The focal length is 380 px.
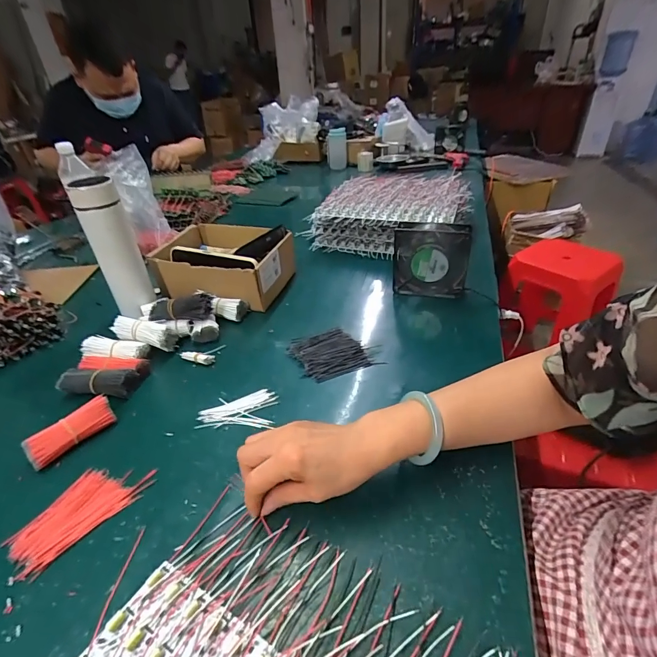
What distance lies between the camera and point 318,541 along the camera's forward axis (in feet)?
1.09

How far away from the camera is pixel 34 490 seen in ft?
1.28

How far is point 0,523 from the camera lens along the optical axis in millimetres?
362

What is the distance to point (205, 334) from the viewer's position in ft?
1.91

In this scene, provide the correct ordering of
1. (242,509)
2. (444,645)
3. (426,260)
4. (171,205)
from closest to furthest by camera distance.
1. (444,645)
2. (242,509)
3. (426,260)
4. (171,205)

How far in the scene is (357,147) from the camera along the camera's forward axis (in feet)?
5.03

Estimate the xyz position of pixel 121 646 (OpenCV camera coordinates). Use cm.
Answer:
(-15.2, 23.4, 27.8)

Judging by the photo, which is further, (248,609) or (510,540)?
(510,540)

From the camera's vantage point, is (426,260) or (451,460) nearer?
(451,460)

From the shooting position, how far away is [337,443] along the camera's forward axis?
33.2 cm

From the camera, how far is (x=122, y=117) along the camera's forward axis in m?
1.19

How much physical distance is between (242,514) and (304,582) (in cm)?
8.3

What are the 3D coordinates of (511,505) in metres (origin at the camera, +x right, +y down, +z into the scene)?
(0.170, 0.164, 0.351)

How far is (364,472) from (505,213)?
5.951 ft

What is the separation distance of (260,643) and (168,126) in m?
1.72

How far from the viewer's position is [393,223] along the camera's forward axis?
0.76 m

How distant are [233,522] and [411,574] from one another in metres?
0.16

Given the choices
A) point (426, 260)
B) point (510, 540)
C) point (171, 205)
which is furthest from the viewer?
point (171, 205)

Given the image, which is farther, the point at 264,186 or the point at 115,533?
the point at 264,186

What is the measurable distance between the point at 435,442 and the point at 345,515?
0.11m

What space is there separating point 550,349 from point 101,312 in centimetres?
70.5

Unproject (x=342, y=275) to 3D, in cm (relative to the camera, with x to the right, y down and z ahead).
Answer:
(2.8, -10.6, 75.9)

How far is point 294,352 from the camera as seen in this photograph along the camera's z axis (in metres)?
0.55
